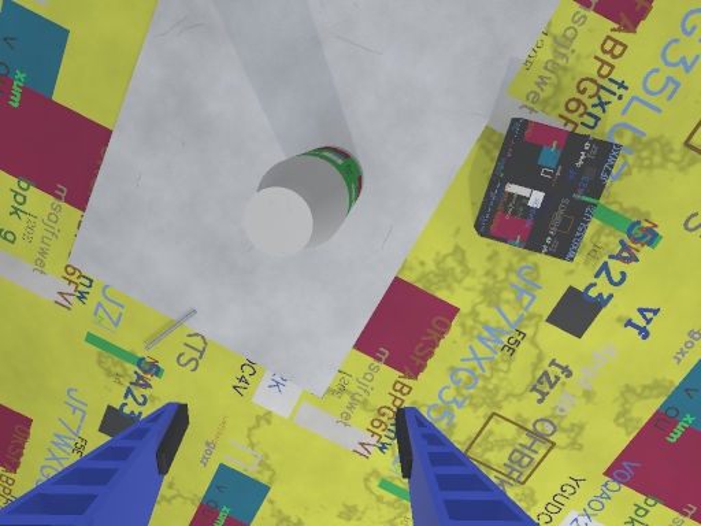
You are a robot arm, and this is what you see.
Of the bottle @ x=293, y=210 and the box @ x=545, y=188, the lower depth value goes to the bottle.
Of pixel x=208, y=0 and pixel x=28, y=400, the lower depth value goes to pixel x=208, y=0.
Of pixel x=279, y=15 and pixel x=200, y=230, the lower depth value goes to pixel x=279, y=15.
Of pixel x=381, y=419 and pixel x=389, y=66, the lower depth value goes to pixel x=389, y=66.
In camera coordinates, pixel x=494, y=41 has a depth of 307 mm.
